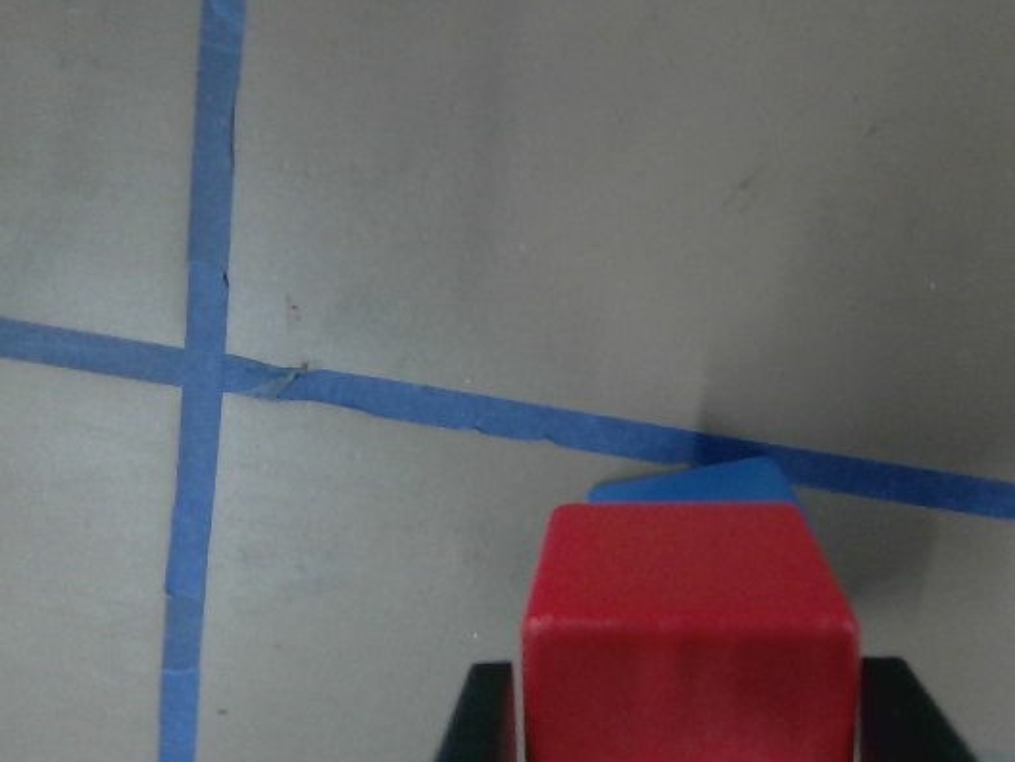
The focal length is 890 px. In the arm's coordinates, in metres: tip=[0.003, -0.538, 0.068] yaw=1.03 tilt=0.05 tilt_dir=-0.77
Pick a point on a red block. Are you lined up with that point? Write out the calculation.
Red block: pixel (689, 637)
Where the gripper would land: (684, 705)
Error right in the image ~ 0.000 m
Error up in the image ~ 0.023 m
Image right, in the arm's axes = (cos(yaw), sin(yaw)) = (cos(1.03), sin(1.03)) = (0.515, 0.857)
Image up, in the arm's axes = (-sin(yaw), cos(yaw)) = (-0.857, 0.515)
Move = error right * image right + error up * image up = 0.000 * (0.515, 0.857) + 0.023 * (-0.857, 0.515) = (-0.020, 0.012) m
Target = tip + move = (0.003, -0.538) + (-0.020, 0.012) = (-0.017, -0.526) m
Distance to move = sqrt((-0.020)**2 + 0.012**2) = 0.023 m
Lined up (within 0.02 m)? 0.023 >= 0.02, so no
